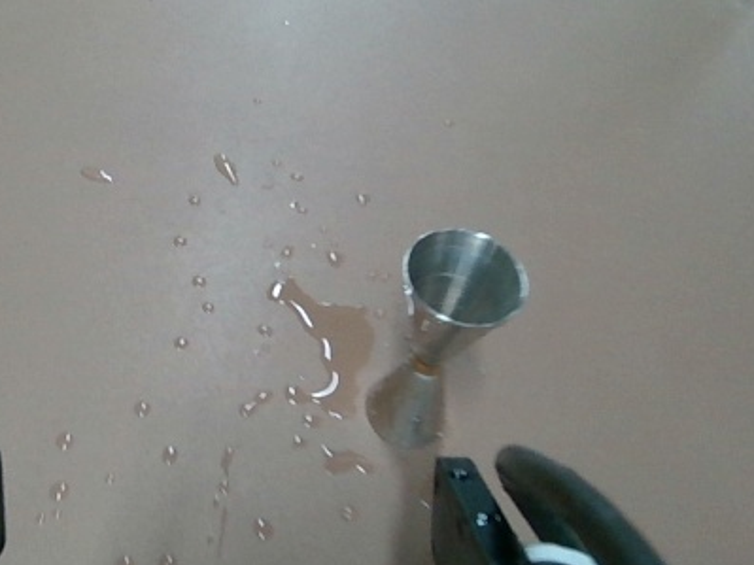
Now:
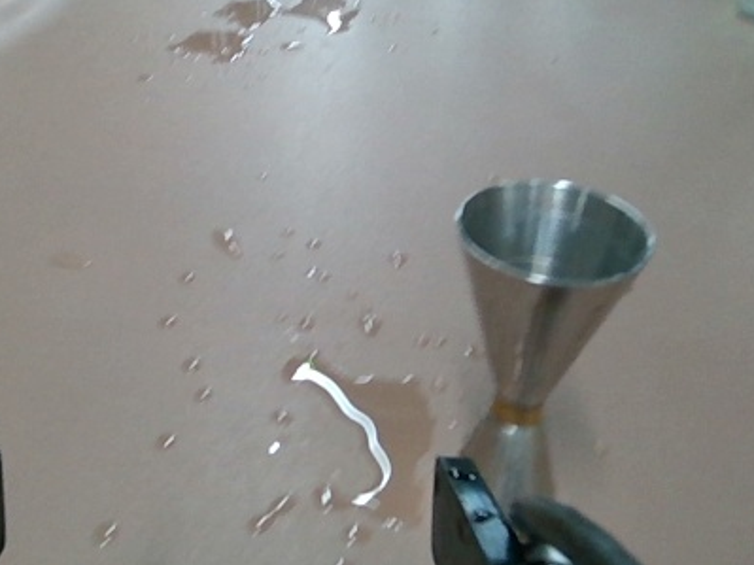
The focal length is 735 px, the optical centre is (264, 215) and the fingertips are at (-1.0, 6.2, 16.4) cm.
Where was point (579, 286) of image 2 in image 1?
[472, 328]
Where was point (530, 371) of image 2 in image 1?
[436, 350]
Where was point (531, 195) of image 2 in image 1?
[460, 242]
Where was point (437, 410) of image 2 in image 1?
[376, 333]
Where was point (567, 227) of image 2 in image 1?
[480, 263]
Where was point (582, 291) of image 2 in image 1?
[474, 331]
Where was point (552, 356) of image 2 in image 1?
[451, 348]
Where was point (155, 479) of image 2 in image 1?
[173, 370]
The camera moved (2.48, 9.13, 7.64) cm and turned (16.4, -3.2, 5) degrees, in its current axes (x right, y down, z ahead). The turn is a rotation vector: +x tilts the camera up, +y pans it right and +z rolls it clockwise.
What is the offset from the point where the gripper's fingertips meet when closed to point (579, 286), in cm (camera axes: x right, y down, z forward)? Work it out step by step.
Match in image 1: (472, 328)
Lens distortion: small
Corrected for the turn = (472, 328) rotated by (-16.4, 3.2, -5) degrees = (558, 541)
Shift in y = 541 - 286 = 255 px
Pixels from centre = 541 - 215 = 326 px
Depth = (focal length * move down - pixels from centre * move ahead) / shift = (735 * 9.13 - 326 * 7.64) / 255 = (6710.55 - 2490.64) / 255 = 4219.91 / 255 = 16.5 cm
Right of the camera = (x - centre x) * depth / focal length = (579 - 264) * 16.5 / 735 = 7.1 cm
Down from the camera = (y - centre y) * depth / focal length = (286 - 215) * 16.5 / 735 = 1.6 cm
Offset = (right, down, depth) - fingertips = (7.1, 1.6, 16.5) - (-1.0, 6.2, 16.4) = (8.1, -4.6, 0.1) cm
Between the fingers? no
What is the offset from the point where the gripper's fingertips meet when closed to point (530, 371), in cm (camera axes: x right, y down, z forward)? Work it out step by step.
Match in image 1: (436, 350)
Lens distortion: small
Corrected for the turn = (436, 350) rotated by (-16.4, 3.2, -5) degrees = (522, 570)
Shift in y = 570 - 371 = 199 px
Pixels from centre = 570 - 215 = 355 px
Depth = (focal length * move down - pixels from centre * move ahead) / shift = (735 * 9.13 - 355 * 7.64) / 199 = (6710.55 - 2712.2) / 199 = 3998.35 / 199 = 20.1 cm
Right of the camera = (x - centre x) * depth / focal length = (530 - 264) * 20.1 / 735 = 7.3 cm
Down from the camera = (y - centre y) * depth / focal length = (371 - 215) * 20.1 / 735 = 4.3 cm
Offset = (right, down, depth) - fingertips = (7.3, 4.3, 20.1) - (-1.0, 6.2, 16.4) = (8.3, -1.9, 3.7) cm
Between the fingers? no
